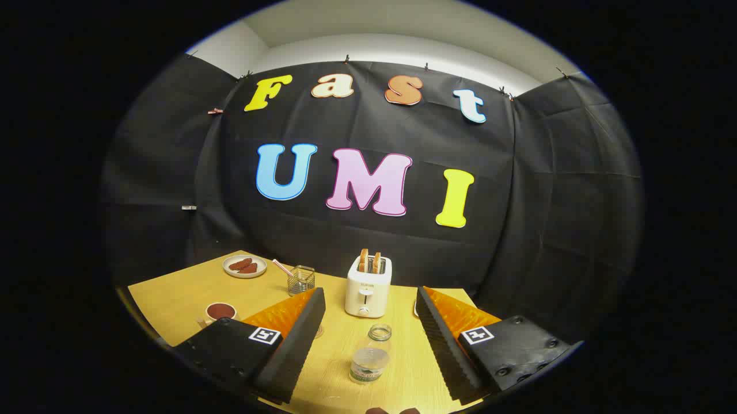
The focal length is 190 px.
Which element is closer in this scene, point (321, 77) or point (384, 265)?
point (384, 265)

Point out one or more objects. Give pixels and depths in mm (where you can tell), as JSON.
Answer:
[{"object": "clear plastic bottle", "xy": [369, 357]}, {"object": "white plate", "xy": [244, 266], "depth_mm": 626}, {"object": "wooden table", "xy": [173, 292]}, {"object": "white toaster", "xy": [368, 287], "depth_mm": 458}, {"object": "striped straw", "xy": [280, 266], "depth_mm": 495}, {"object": "small clear glass", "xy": [300, 279]}]

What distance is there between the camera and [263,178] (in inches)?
32.10

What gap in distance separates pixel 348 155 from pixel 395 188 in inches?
10.63

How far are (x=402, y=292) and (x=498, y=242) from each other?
573 mm

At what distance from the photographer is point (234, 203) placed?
2.770ft

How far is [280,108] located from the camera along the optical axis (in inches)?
31.20

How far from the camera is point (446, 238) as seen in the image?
799mm

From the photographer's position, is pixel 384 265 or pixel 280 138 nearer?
pixel 384 265

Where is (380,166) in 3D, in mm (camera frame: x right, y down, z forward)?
(31, -238, 786)

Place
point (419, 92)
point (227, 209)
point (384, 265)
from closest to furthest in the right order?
1. point (384, 265)
2. point (419, 92)
3. point (227, 209)

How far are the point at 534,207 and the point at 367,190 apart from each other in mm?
816

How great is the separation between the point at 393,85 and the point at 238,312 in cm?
125.8

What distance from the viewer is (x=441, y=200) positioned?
78.7 cm

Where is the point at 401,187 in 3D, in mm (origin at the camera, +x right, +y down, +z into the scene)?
(118, -132, 787)

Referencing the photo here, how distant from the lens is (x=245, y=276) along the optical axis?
564mm

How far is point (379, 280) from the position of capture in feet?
1.520

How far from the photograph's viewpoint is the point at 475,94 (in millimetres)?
726
